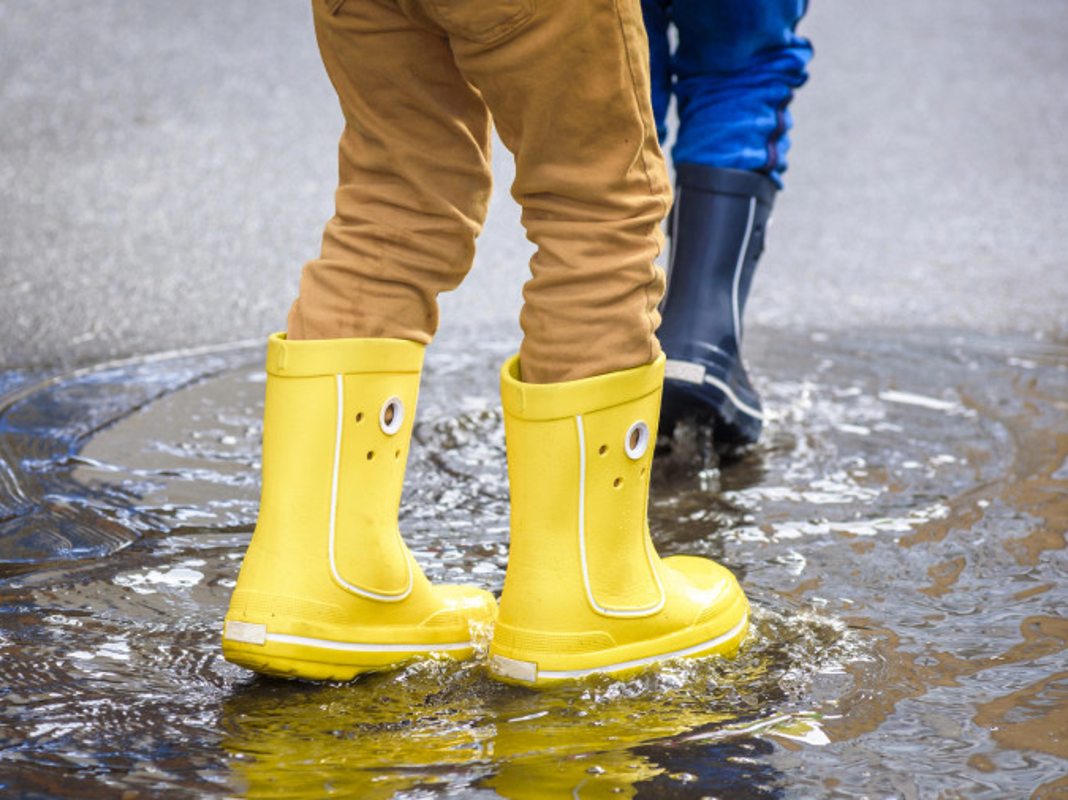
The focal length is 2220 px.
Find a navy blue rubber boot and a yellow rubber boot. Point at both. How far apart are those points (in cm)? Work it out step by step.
Navy blue rubber boot: at (712, 302), depth ≈ 178.4 cm
Yellow rubber boot: at (340, 524), depth ≈ 135.3 cm
Difference in the image plane ≈ 32.8 cm
Depth difference = 178.4 − 135.3 = 43.1 cm
Total distance = √(difference in the image plane² + depth difference²) = √(32.8² + 43.1²) = 54.2 cm
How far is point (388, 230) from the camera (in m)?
1.359
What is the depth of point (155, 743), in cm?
125.9
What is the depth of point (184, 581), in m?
1.487
